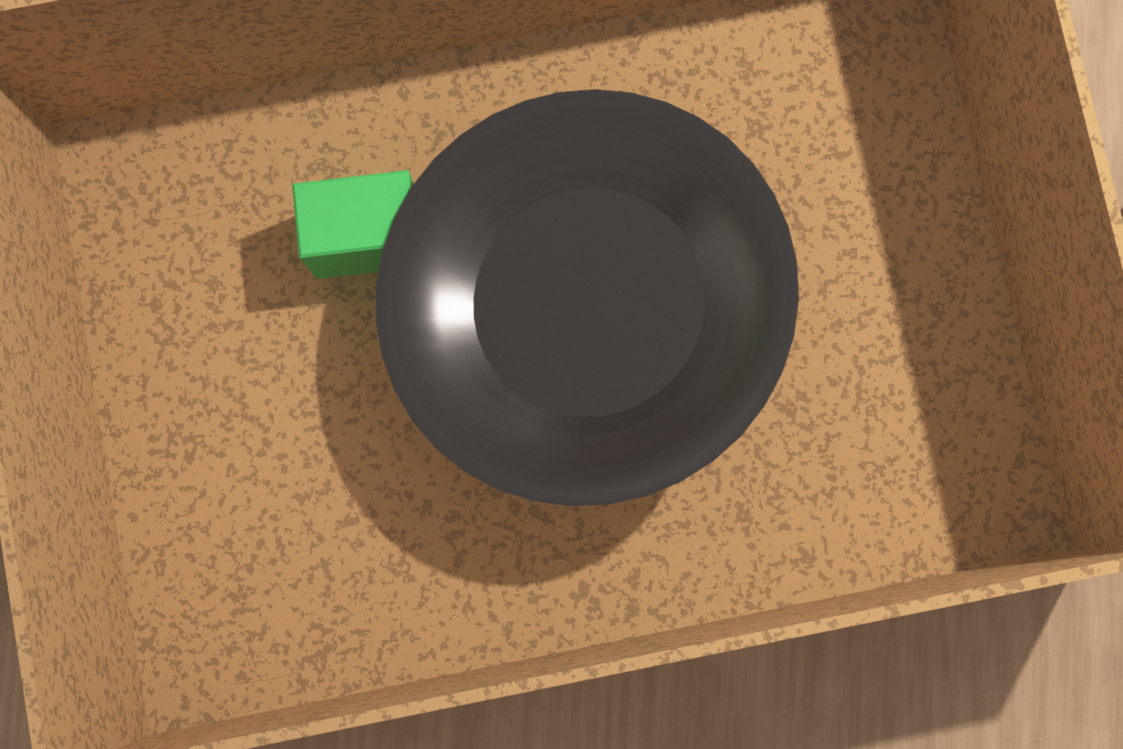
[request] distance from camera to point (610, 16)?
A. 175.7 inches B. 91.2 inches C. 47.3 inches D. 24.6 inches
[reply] D
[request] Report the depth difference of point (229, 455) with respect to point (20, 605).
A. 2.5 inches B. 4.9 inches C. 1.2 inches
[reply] B
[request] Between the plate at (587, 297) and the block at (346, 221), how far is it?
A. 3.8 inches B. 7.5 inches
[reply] A
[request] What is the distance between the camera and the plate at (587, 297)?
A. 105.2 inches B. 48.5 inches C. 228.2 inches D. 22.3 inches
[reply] D
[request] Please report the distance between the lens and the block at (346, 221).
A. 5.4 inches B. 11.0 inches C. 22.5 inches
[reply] C
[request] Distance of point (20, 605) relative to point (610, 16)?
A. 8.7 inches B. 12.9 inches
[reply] B
